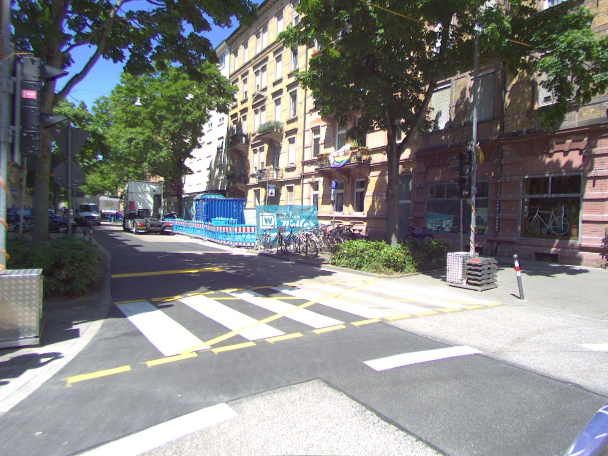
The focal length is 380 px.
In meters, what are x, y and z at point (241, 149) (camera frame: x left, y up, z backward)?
(5.59, 6.78, -33.75)

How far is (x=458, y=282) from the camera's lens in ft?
29.0

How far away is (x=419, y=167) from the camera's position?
1765 cm

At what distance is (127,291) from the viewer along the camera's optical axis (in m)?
7.43

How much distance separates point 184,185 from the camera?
47.8m

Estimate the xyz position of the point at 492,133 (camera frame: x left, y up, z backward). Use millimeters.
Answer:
(-7325, 3543, -14530)

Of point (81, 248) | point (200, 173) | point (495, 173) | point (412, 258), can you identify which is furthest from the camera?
point (200, 173)

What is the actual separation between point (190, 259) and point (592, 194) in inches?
517

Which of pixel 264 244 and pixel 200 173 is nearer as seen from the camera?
pixel 264 244

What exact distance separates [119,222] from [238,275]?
19898mm

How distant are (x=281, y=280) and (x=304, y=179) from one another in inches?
670

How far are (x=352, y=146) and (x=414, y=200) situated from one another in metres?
4.77

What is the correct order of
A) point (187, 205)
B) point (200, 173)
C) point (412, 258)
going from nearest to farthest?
point (412, 258)
point (187, 205)
point (200, 173)

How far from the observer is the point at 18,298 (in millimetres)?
6092

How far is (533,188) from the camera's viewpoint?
16.3 metres

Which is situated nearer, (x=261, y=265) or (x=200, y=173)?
(x=261, y=265)

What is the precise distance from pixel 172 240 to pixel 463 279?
1724 centimetres

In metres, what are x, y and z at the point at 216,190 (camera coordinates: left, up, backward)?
(9.02, 3.75, -38.75)

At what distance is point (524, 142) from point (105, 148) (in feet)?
85.7

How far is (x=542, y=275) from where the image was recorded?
10181 millimetres

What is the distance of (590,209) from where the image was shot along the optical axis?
1188 centimetres

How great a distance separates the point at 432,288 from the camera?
8908mm

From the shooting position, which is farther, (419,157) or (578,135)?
(419,157)
